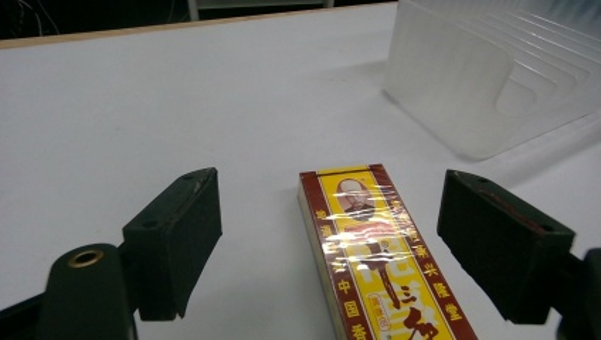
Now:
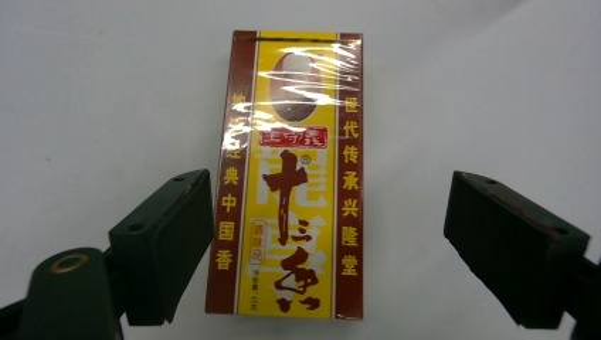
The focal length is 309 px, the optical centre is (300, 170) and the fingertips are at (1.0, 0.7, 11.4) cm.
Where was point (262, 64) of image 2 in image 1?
[328, 189]
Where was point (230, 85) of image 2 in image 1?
[311, 206]
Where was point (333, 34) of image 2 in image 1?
[364, 166]
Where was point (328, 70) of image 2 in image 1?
[371, 187]
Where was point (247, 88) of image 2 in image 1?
[324, 205]
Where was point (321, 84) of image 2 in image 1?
[371, 195]
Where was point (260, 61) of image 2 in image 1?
[325, 188]
